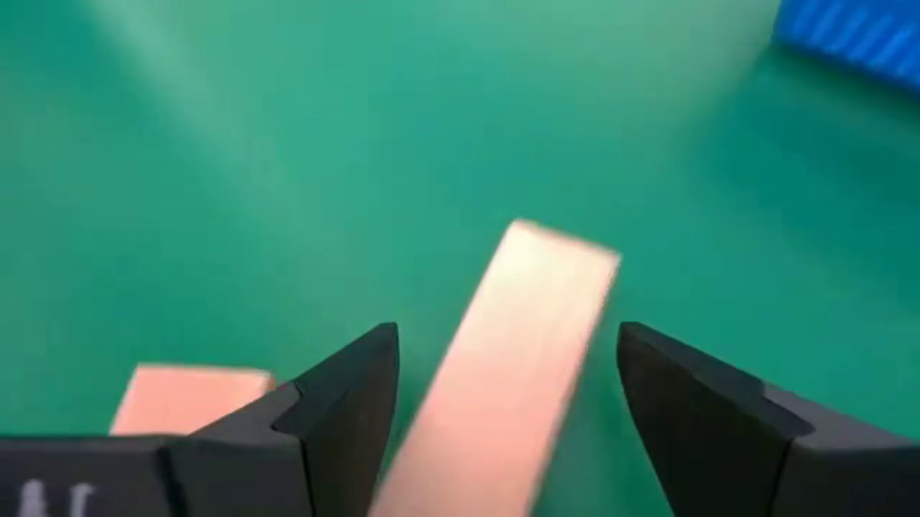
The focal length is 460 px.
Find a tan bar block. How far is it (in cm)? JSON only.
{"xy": [503, 361], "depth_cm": 11.0}
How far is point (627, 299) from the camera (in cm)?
13.3
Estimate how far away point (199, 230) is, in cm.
15.1
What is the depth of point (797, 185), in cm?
15.0
